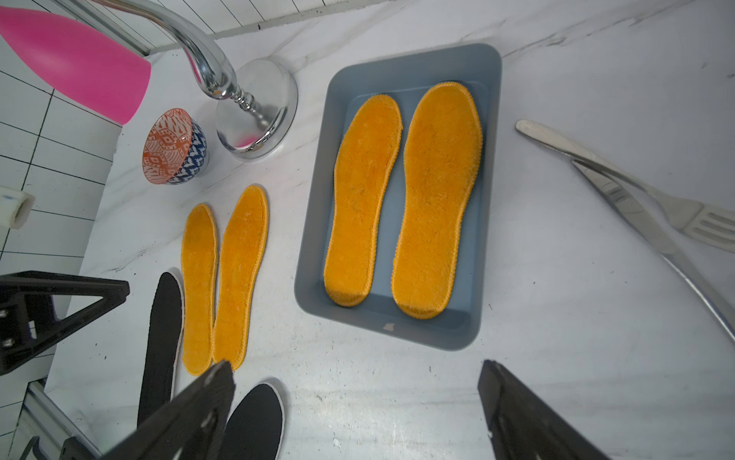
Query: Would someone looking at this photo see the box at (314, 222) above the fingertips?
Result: yep
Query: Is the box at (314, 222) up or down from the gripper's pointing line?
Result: down
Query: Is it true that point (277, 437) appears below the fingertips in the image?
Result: yep
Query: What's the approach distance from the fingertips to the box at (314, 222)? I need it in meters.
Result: 0.214 m
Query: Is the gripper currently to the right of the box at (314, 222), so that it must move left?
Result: yep
